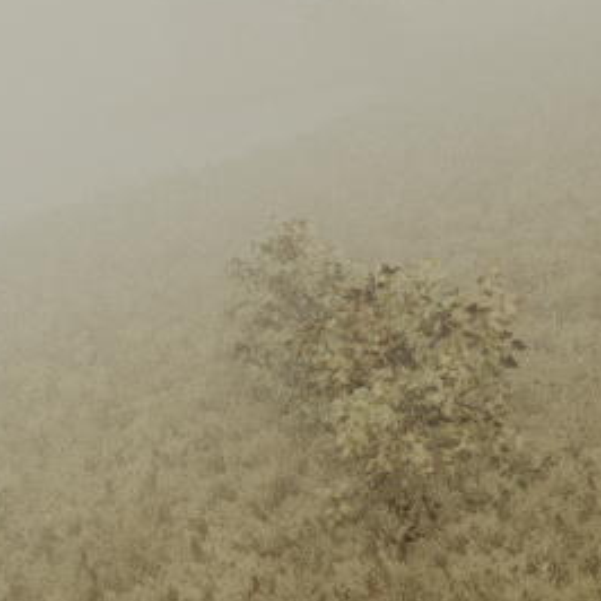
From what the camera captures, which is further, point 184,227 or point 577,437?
point 184,227

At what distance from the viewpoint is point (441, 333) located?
25.7 feet

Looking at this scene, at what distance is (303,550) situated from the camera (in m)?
7.72

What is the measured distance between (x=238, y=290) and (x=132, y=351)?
2.55 meters

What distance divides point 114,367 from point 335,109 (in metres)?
22.5

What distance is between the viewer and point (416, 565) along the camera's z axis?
6.64 m

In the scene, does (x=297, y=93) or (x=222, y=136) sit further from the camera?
(x=297, y=93)

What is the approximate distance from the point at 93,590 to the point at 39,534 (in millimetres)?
1215

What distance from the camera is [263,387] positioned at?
1030cm

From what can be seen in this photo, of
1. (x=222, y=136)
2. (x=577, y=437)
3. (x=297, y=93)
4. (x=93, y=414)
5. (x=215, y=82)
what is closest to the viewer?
(x=577, y=437)

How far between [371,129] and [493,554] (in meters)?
19.1

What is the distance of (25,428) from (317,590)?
600cm

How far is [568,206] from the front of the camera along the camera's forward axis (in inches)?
584

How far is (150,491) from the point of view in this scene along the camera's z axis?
8.90 m

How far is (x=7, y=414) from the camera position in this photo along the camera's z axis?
11.3m

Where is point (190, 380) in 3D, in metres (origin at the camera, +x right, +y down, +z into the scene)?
(-1.80, 1.28, 11.33)

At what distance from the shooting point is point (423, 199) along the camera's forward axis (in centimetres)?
1708

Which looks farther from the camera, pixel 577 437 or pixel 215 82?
pixel 215 82

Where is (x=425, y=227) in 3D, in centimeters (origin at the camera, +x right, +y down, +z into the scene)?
(231, -145, 1524)

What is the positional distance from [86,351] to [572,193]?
31.7 ft

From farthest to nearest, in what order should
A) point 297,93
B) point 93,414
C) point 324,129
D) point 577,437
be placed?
point 297,93
point 324,129
point 93,414
point 577,437

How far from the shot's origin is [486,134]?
776 inches
